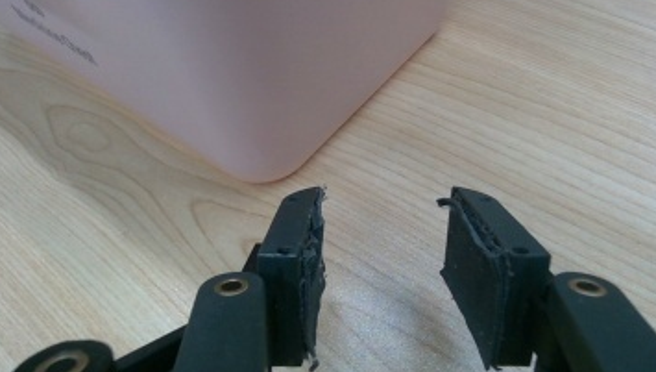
distance from camera to the surface at (141, 97)	15 centimeters
distance from camera to the surface at (449, 13)	22 centimeters
distance from camera to the surface at (2, 280)	15 centimeters
distance from camera to the surface at (579, 69)	18 centimeters
distance from camera to the surface at (239, 86)	12 centimeters
distance from camera to the surface at (390, 60)	18 centimeters
the surface at (246, 80) depth (from camera)	12 centimeters
spatial distance the surface at (246, 80) to the surface at (2, 280)	11 centimeters
